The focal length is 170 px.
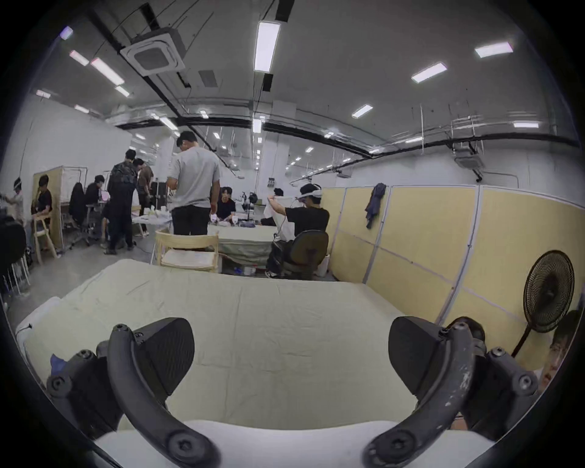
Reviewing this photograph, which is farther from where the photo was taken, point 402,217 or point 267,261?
point 267,261

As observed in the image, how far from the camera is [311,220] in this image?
184.7 cm

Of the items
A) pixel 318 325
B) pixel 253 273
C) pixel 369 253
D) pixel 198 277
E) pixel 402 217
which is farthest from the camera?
pixel 253 273

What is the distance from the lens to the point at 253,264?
7.616 ft

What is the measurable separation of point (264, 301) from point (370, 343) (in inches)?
24.18

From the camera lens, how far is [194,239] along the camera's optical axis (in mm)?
1228

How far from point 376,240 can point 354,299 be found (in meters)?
1.001

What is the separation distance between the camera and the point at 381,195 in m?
1.785

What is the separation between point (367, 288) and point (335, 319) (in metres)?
0.571

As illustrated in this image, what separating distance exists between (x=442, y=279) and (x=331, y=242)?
2.178 meters

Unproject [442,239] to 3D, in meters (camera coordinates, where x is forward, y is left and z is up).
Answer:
(0.980, -1.125, -0.038)

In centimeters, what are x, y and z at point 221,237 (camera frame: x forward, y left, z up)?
(220.8, 95.7, -3.6)

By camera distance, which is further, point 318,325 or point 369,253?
point 369,253

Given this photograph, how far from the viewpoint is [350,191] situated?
2.570 metres

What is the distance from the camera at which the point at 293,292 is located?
1.086 meters

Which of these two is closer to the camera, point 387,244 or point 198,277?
point 198,277

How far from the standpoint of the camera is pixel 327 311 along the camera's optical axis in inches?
36.07

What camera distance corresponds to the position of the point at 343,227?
2.685 meters

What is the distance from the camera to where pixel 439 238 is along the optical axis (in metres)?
1.014

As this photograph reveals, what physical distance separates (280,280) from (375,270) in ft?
3.810

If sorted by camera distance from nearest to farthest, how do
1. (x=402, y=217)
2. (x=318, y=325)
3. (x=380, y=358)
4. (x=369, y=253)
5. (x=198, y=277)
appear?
(x=380, y=358)
(x=318, y=325)
(x=198, y=277)
(x=402, y=217)
(x=369, y=253)

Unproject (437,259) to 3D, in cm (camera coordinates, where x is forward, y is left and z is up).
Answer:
(100.6, -110.0, -18.9)

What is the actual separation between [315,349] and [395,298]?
1.174 m
